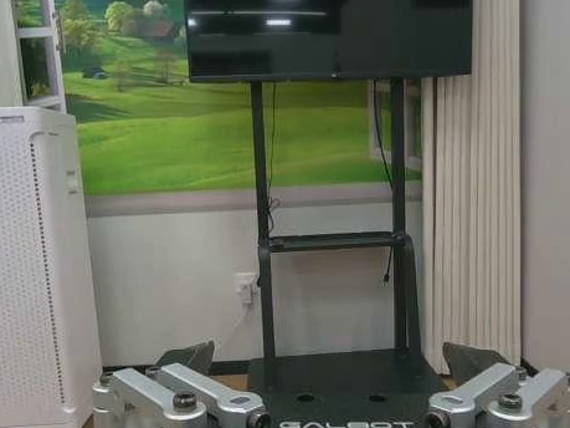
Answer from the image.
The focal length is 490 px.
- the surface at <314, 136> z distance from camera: 190.9 cm
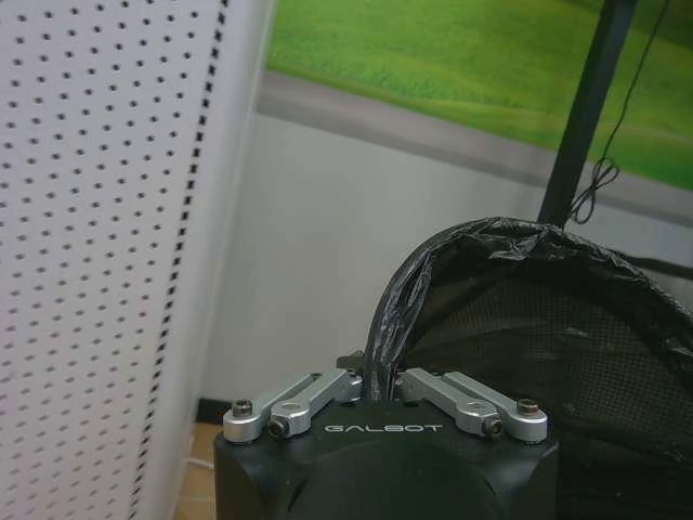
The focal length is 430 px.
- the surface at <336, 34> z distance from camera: 84.2 cm
